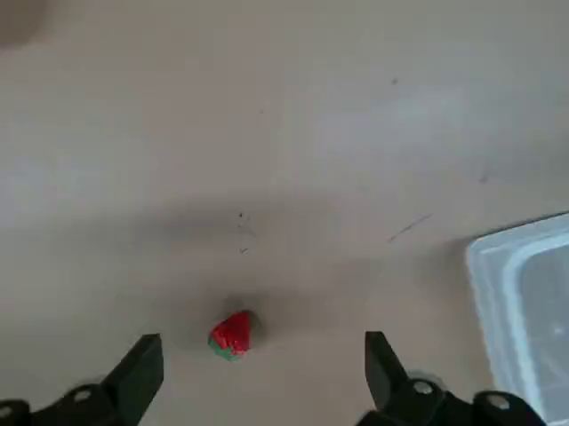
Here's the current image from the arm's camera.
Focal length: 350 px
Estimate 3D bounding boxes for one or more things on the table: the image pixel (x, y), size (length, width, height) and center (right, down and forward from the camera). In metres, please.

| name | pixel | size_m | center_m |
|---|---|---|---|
| red and green object | [230, 339] | [0.034, 0.028, 0.025] | [-0.040, 0.096, 0.271] |

